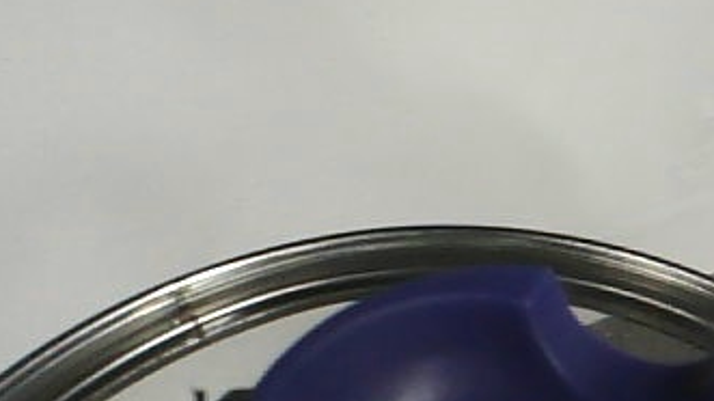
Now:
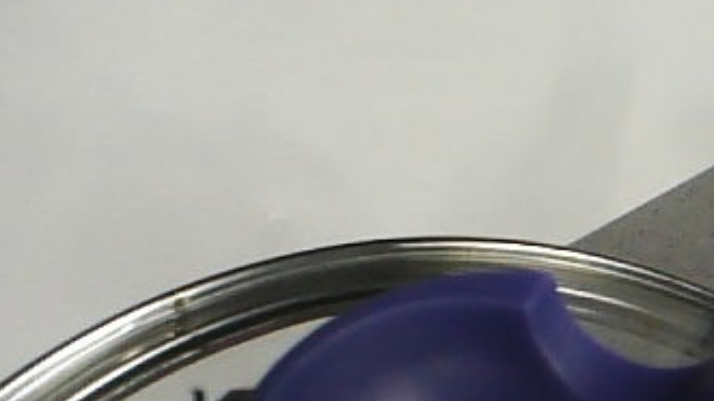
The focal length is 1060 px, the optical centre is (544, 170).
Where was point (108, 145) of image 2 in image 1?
[595, 33]
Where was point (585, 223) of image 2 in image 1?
out of view
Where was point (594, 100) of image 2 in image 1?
out of view
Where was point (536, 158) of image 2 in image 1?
out of view
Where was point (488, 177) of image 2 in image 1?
out of view
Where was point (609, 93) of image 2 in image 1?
out of view
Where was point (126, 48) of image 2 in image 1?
out of view
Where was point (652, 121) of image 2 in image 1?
out of view
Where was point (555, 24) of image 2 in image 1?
out of view
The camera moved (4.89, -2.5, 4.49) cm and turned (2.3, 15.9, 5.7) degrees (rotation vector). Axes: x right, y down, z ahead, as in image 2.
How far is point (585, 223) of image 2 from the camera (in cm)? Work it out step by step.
In image 1: out of view, so can't triangulate
Estimated depth ≈ 62.7 cm
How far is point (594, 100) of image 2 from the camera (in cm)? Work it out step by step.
In image 1: out of view, so can't triangulate
Estimated depth ≈ 57.8 cm
